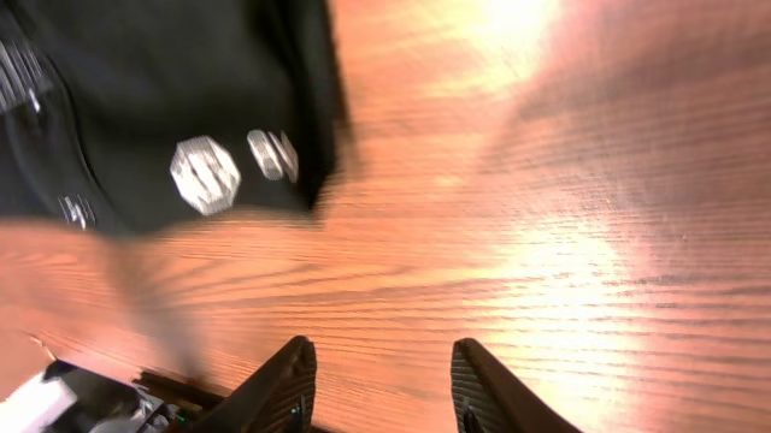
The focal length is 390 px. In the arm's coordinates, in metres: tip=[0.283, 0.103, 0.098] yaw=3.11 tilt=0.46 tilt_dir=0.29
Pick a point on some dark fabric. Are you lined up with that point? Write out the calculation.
Dark fabric: at (177, 70)
Spot straight below the gripper: (483, 176)
Error right in the picture ≈ -0.184 m
Error up in the picture ≈ 0.028 m
Picture right, in the arm's axes = (cos(yaw), sin(yaw)) = (cos(3.11), sin(3.11)) = (-1.000, 0.032)
Picture up, in the arm's axes = (-sin(yaw), cos(yaw)) = (-0.032, -1.000)
Move = error right × picture right + error up × picture up = -0.184 × (-1.000, 0.032) + 0.028 × (-0.032, -1.000) = (0.183, -0.034) m
New position = tip + move = (0.283, 0.103) + (0.183, -0.034) = (0.466, 0.069) m
Length of the move = √(0.183² + (-0.034)²) = 0.186 m
Lined up (within 0.02 m)? 0.186 ≥ 0.02, so no
